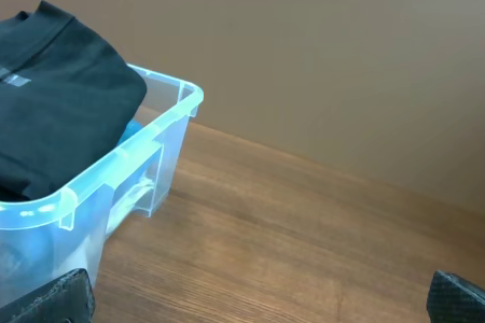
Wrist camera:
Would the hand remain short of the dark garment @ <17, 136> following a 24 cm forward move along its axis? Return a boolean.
False
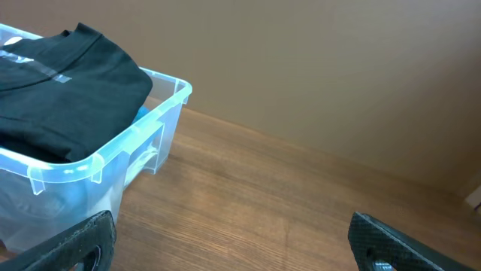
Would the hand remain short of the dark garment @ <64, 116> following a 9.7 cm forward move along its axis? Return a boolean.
True
